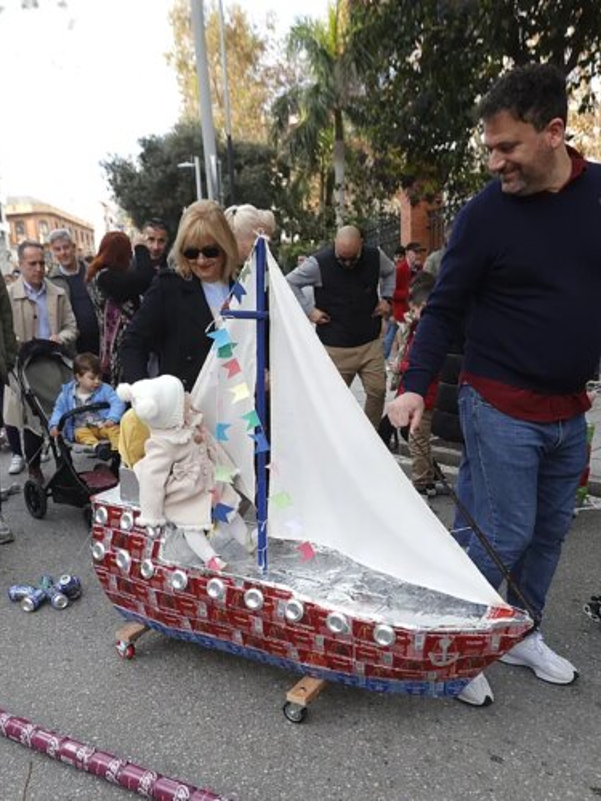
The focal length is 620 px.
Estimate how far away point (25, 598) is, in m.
3.400
